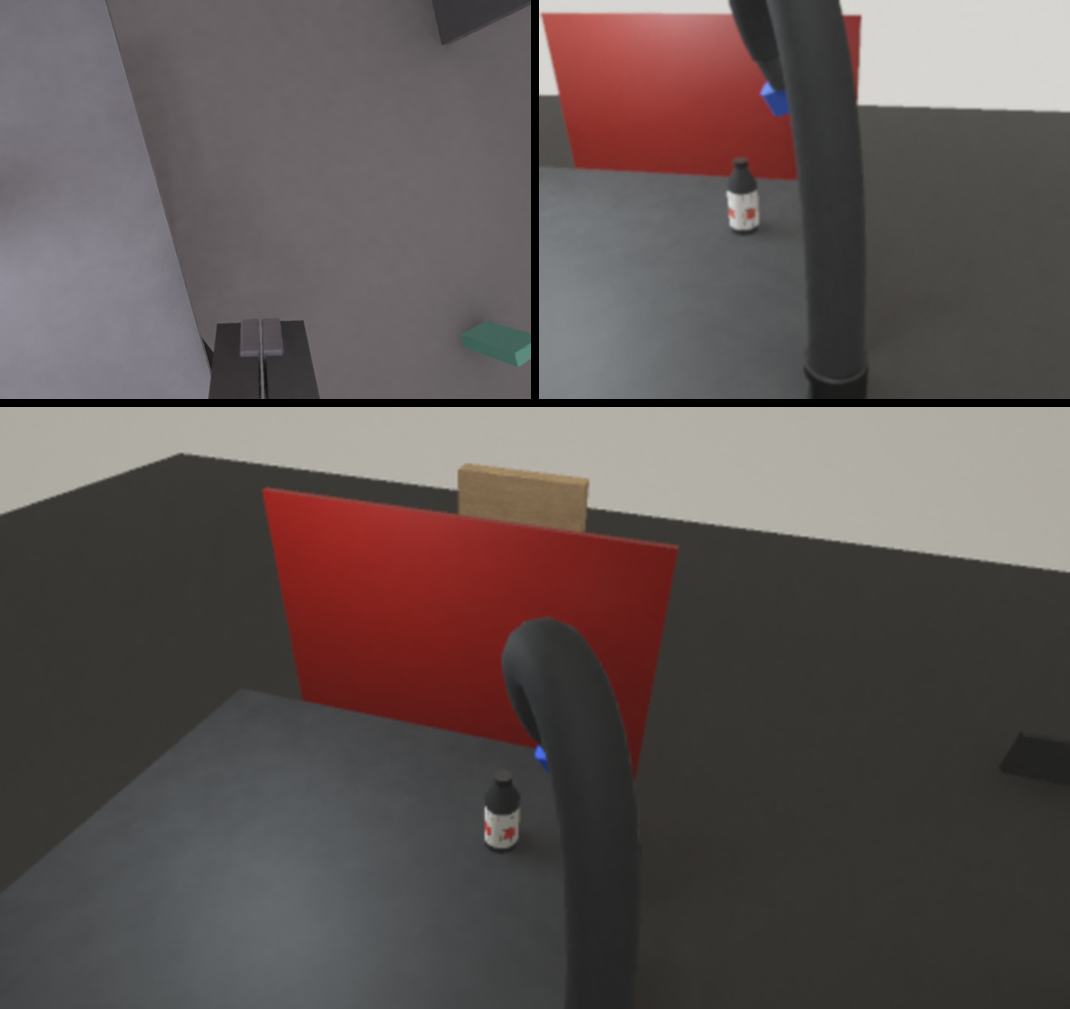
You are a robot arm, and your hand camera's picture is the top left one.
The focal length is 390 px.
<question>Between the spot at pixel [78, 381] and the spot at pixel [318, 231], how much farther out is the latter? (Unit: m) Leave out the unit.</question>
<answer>1.05</answer>
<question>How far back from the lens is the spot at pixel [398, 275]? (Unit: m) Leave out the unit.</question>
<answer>1.48</answer>
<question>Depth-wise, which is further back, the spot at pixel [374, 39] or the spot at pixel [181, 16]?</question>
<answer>spot at pixel [374, 39]</answer>
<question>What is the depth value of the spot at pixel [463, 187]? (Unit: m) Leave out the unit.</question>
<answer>1.63</answer>
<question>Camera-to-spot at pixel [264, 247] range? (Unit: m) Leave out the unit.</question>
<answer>1.27</answer>
